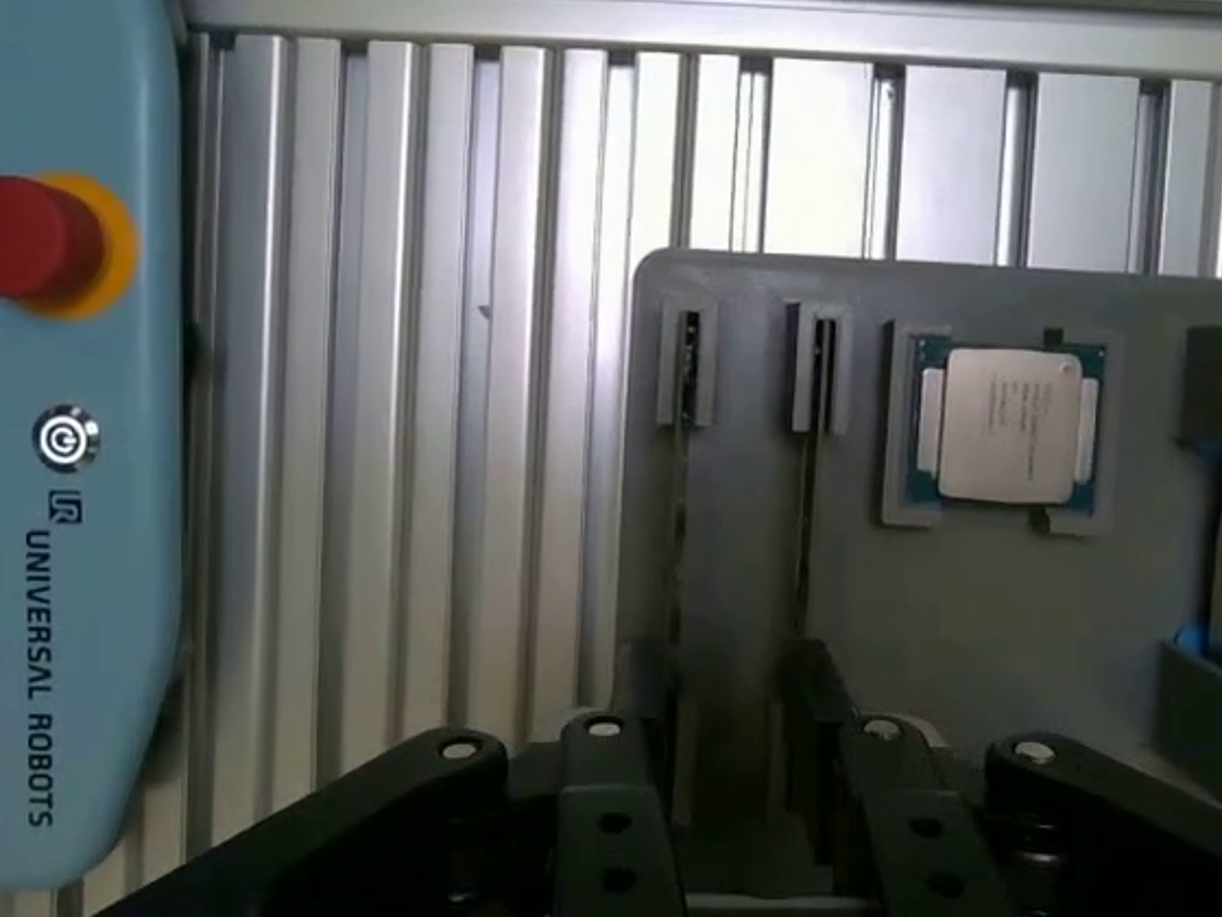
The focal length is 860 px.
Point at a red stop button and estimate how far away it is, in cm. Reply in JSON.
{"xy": [29, 239], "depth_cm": 19.8}
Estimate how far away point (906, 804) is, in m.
0.087
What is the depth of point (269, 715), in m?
0.264
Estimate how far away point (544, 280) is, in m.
0.261
